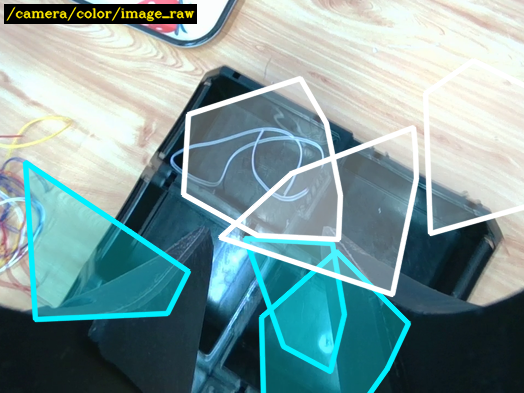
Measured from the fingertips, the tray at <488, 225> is 0.248 m away.
